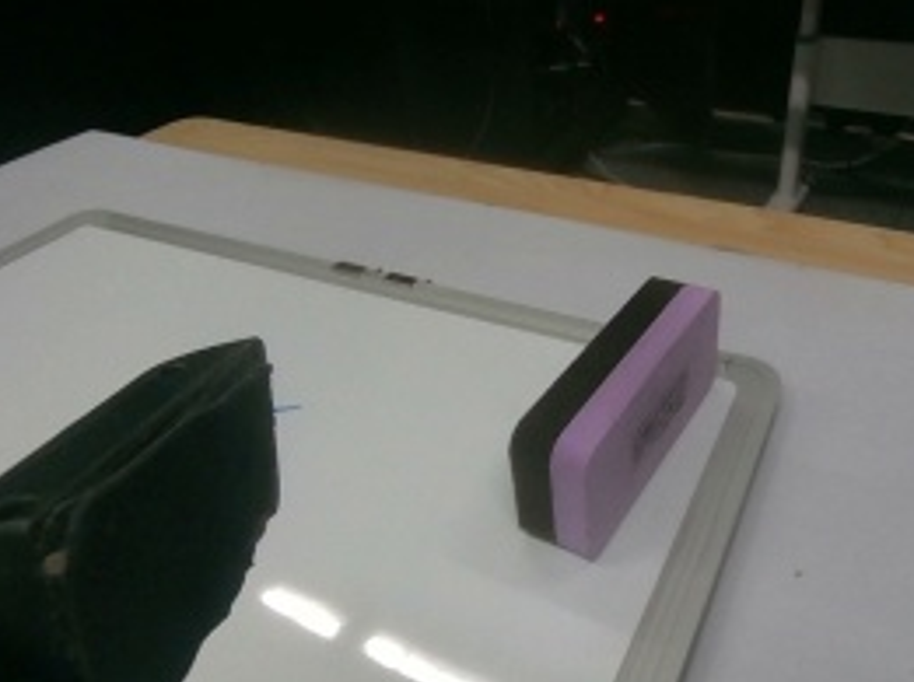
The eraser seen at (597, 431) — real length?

Around 4.3 in, longest side.

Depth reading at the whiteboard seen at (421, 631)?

9.3 in from the camera.

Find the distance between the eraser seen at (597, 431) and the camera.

It's roughly 9.2 in from the lens.

